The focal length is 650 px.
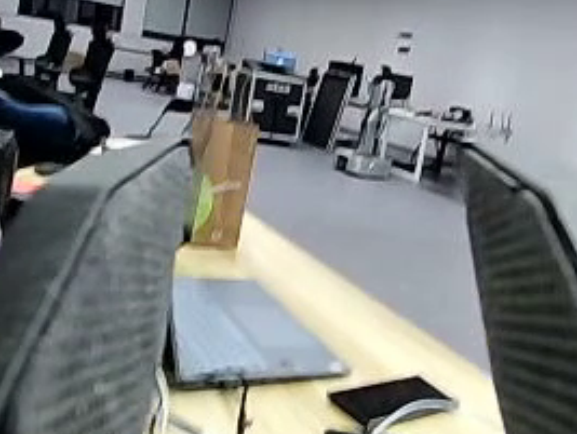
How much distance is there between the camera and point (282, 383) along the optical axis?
0.863 meters

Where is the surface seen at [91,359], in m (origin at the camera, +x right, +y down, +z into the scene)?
(-0.020, 0.014, 0.070)

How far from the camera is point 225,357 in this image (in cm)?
87.5

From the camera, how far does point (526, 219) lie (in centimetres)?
7.2

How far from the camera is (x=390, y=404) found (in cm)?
82.9

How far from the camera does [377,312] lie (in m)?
1.172

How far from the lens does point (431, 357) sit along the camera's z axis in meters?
1.014

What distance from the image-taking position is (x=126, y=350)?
0.079 m

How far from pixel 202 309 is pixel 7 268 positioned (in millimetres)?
967

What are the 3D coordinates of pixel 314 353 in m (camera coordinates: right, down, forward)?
(0.038, 0.188, 0.945)

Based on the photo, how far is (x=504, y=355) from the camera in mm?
80

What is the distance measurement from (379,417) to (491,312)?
2.446 feet

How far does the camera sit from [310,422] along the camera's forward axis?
2.586ft

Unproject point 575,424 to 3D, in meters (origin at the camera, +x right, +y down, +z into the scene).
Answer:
(0.027, 0.019, 0.063)
